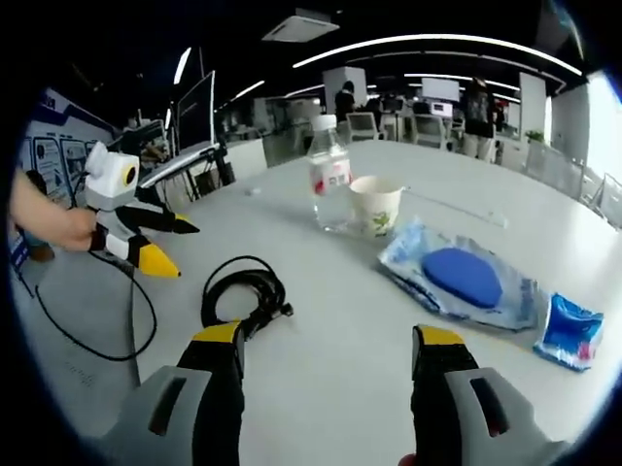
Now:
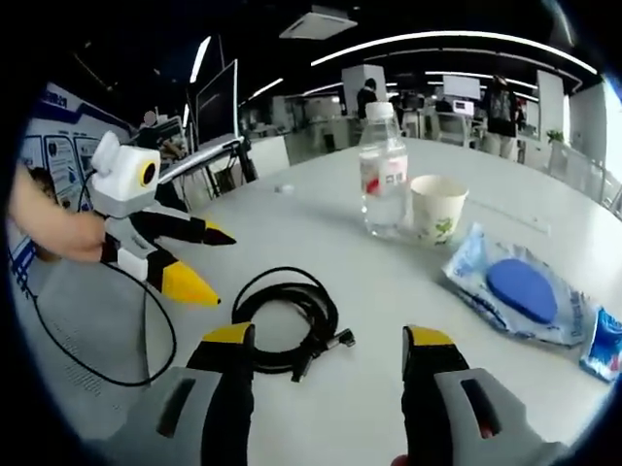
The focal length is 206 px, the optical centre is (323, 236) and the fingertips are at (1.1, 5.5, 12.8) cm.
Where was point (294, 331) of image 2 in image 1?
[249, 306]
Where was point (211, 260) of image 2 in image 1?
[184, 250]
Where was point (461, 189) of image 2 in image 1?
[395, 187]
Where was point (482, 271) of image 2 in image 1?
[418, 258]
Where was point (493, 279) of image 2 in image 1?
[428, 265]
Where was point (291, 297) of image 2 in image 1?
[249, 280]
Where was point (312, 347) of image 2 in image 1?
[259, 316]
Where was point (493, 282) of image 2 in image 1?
[428, 268]
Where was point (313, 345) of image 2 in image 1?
[260, 315]
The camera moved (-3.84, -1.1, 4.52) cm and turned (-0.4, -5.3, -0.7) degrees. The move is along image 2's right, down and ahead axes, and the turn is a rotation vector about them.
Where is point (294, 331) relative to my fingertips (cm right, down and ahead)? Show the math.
In image 1: (249, 306)
Lens distortion: small
Corrected for the turn = (249, 306) rotated by (0.4, 5.3, 0.7) degrees = (269, 302)
Disparity in y = 302 - 331 = -29 px
Pixels from centre = 302 - 236 = 66 px
Depth = (focal length * move down - pixels from centre * move ahead) / disparity = (206 * (-1.1) - 66 * 4.52) / (-29) = (-226.6 - 298.32) / (-29) = -524.92 / (-29) = 18.1 cm
Right of the camera ~ -2.8 cm
Down from the camera ~ 9.1 cm
Offset = (right, down, depth) - fingertips = (-2.8, 9.1, 18.1) - (1.1, 5.5, 12.8) = (-3.9, 3.6, 5.3) cm
Is that point where the fingertips would close? no
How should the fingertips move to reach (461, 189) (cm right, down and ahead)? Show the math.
In image 1: (395, 187)
Lens distortion: too large to triangulate
Depth ~ 19.9 cm
Right of the camera ~ 16.2 cm
Down from the camera ~ -5.6 cm
Offset = (right, down, depth) - fingertips = (16.2, -5.6, 19.9) - (1.1, 5.5, 12.8) = (15.1, -11.1, 7.1) cm
Is that point where the fingertips would close? no
